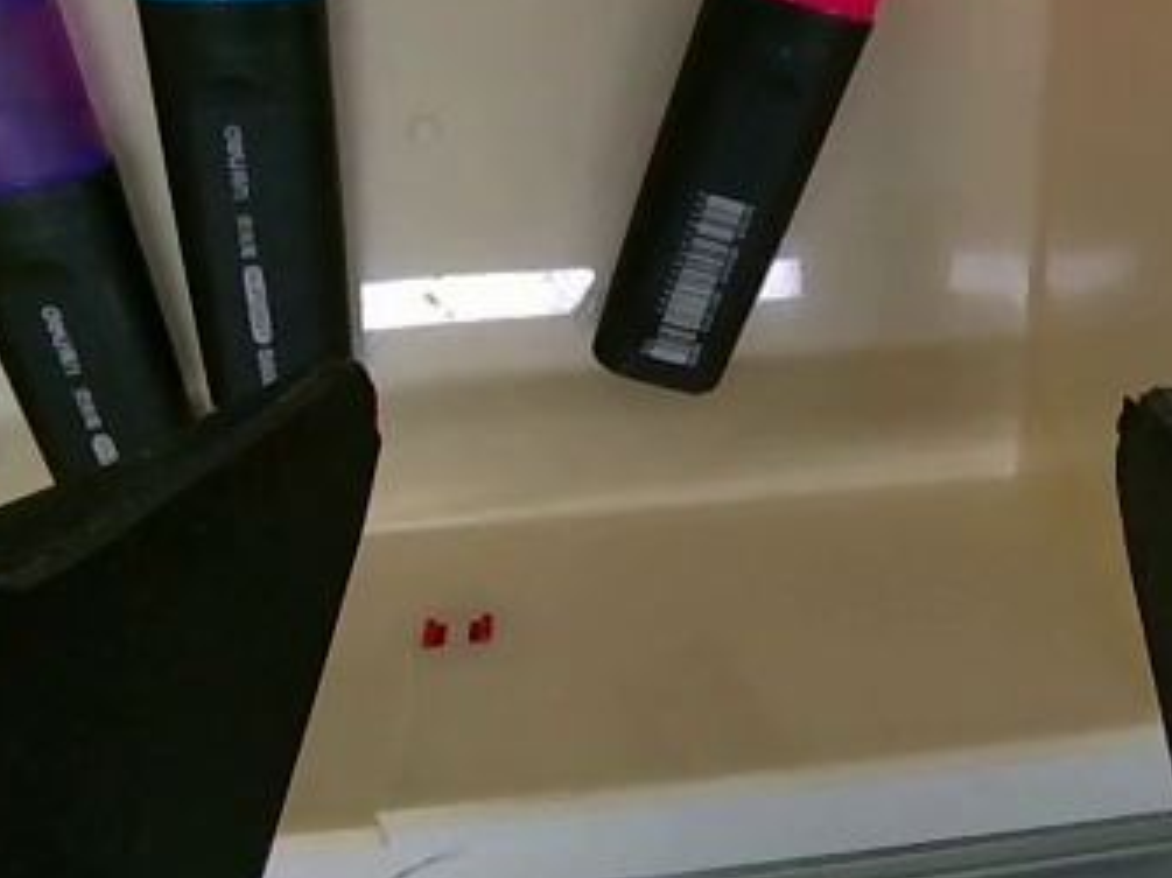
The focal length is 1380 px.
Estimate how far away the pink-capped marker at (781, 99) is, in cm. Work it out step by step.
Real span ~ 2.6 cm
Edge pixels: (684, 63), (835, 120)
Span in the image = sqrt((835 - 684)**2 + (120 - 63)**2) = 161 px
Depth = focal length * real span / span in the image = 1380 * 2.6 / 161 = 22.3 cm
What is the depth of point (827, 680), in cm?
22.1
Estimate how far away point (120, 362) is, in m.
0.22
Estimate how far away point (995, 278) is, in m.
0.26
